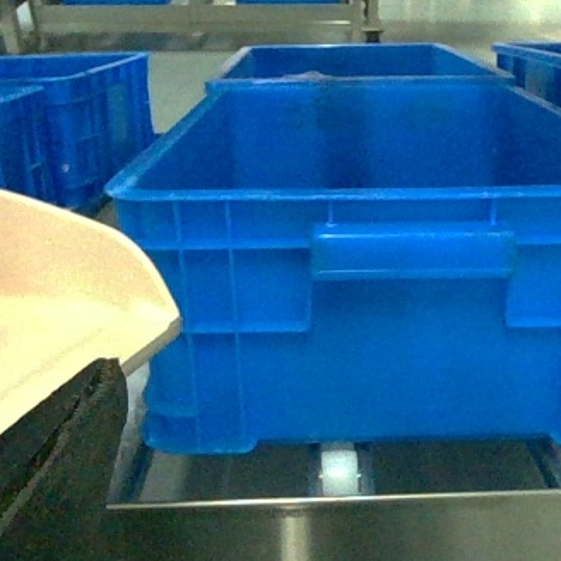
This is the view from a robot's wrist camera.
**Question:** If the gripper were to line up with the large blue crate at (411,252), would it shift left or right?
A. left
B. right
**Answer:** B. right

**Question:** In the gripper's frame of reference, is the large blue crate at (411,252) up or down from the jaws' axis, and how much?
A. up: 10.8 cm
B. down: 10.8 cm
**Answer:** B. down: 10.8 cm

